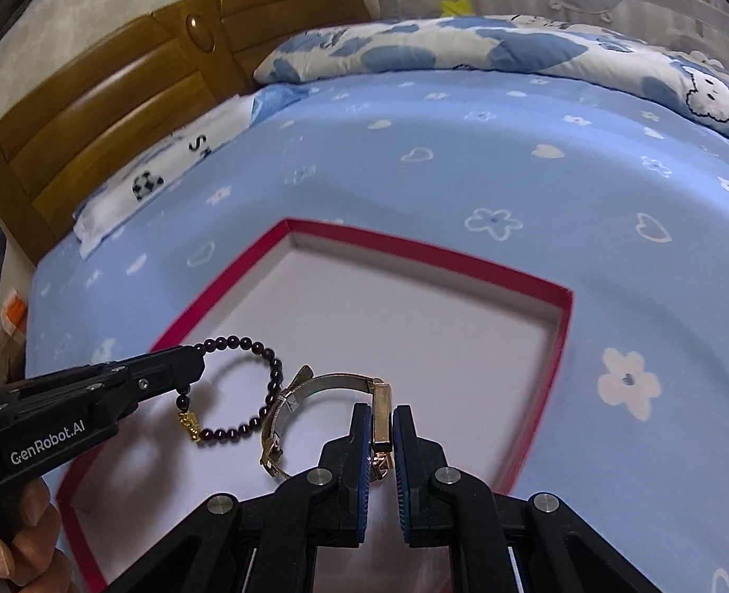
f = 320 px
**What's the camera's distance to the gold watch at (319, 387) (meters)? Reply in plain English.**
From where the picture was taken, the gold watch at (319, 387) is about 0.157 meters away.

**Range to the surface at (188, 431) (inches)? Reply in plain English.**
Relative to the camera, the surface at (188, 431) sits at a depth of 6.0 inches.

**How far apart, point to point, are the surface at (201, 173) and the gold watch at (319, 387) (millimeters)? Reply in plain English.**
The actual distance between the surface at (201, 173) and the gold watch at (319, 387) is close to 571 millimeters.

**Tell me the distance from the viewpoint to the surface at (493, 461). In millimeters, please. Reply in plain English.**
The surface at (493, 461) has a depth from the camera of 121 millimeters.

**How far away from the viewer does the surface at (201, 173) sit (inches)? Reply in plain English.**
Looking through the camera, the surface at (201, 173) is about 21.5 inches away.

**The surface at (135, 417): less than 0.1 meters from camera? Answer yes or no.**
No.

